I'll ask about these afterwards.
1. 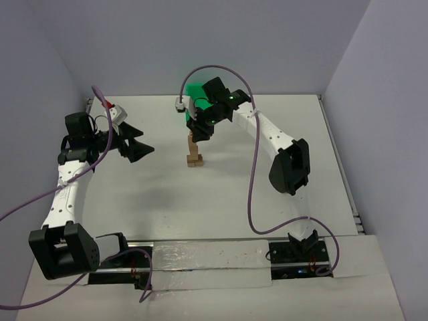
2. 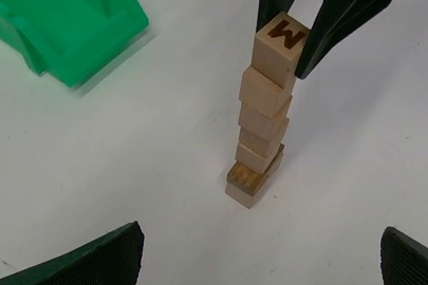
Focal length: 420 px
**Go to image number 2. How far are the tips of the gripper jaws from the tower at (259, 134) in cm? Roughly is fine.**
19

